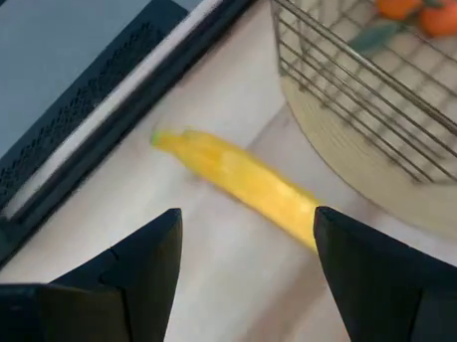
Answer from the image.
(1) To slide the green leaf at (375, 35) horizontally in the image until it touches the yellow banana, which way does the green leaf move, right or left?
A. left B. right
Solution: A.
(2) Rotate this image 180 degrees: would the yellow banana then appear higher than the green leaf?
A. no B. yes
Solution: B.
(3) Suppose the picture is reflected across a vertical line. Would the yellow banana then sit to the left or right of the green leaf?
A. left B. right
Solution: B.
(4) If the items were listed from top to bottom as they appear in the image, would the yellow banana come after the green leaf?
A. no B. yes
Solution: B.
